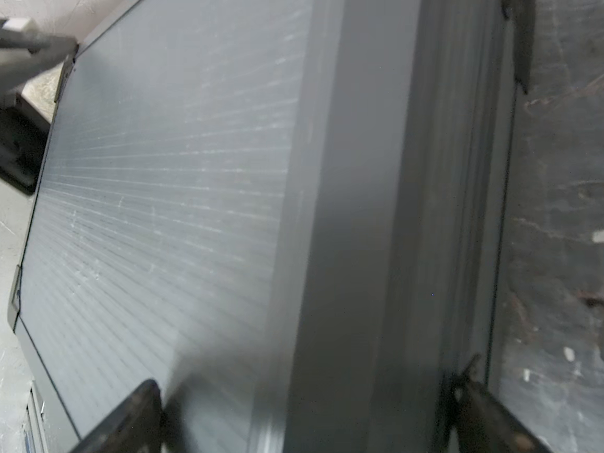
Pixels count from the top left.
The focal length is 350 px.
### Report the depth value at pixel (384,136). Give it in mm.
63 millimeters

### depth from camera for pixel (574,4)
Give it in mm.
124 millimeters

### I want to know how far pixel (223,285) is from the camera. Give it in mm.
86 millimeters

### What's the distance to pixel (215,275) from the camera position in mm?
89 millimeters

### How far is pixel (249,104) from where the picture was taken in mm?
86 millimeters

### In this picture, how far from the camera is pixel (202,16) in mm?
114 millimeters

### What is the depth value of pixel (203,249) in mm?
94 millimeters

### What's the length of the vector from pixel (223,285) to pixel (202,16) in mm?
84 millimeters

